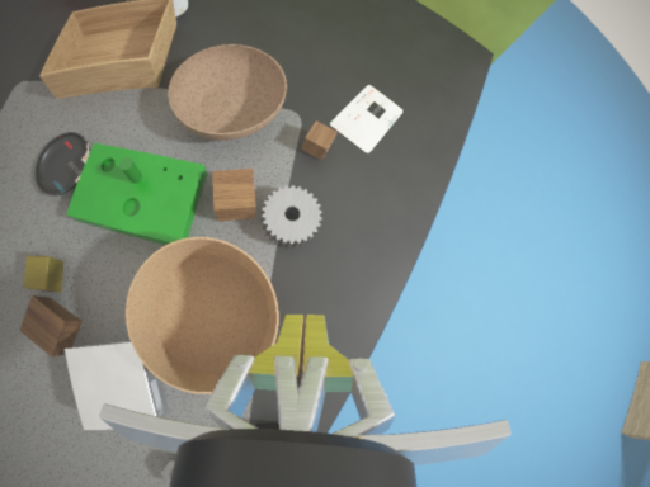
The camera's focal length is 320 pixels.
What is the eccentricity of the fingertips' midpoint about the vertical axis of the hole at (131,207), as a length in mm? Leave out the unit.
164
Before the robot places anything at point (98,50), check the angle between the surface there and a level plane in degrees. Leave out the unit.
0
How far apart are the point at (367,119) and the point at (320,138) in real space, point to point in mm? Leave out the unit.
81
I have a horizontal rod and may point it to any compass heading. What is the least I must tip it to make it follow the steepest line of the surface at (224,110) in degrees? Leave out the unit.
0
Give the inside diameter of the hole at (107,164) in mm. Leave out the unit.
16
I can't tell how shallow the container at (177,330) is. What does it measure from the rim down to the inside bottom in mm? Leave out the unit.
64
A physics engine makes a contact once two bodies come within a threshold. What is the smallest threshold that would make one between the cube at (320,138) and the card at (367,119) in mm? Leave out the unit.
18
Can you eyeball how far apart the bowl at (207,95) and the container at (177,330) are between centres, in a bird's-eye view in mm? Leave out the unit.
219
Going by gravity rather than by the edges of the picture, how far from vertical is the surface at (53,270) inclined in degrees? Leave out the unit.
1
